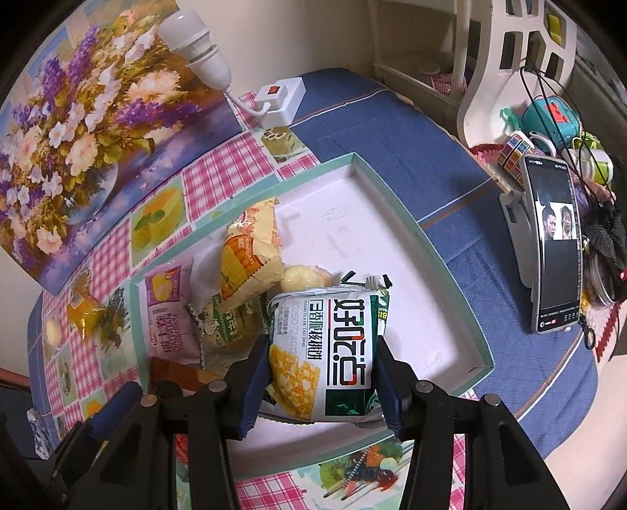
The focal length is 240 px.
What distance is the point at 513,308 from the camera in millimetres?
167

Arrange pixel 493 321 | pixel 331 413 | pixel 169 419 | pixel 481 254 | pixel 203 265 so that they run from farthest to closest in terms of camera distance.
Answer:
pixel 203 265
pixel 481 254
pixel 493 321
pixel 331 413
pixel 169 419

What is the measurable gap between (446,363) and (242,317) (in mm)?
170

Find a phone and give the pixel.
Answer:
(557,243)

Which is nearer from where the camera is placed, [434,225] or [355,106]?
[434,225]

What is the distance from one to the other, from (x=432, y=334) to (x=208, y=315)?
0.189 metres

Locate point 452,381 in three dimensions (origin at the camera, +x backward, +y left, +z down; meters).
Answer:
(-0.159, -0.109, 0.085)

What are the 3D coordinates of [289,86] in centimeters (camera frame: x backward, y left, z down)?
(-29.1, 4.4, -29.8)

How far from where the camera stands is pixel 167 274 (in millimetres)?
200

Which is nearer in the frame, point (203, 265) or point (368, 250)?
point (368, 250)

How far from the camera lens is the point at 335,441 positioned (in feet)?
0.521

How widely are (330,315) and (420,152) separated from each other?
241 mm

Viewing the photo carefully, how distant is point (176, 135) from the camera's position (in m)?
0.270

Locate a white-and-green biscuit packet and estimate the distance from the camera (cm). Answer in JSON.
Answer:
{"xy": [327, 353], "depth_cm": 10.3}

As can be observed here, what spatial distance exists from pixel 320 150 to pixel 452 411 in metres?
0.286

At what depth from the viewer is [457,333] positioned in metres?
0.170

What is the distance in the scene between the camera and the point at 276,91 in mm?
258

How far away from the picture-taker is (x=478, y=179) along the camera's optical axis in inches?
8.56

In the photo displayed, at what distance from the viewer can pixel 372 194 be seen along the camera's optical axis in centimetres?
22.3

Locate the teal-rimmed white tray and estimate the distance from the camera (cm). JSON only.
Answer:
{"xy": [447, 277], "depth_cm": 16.6}
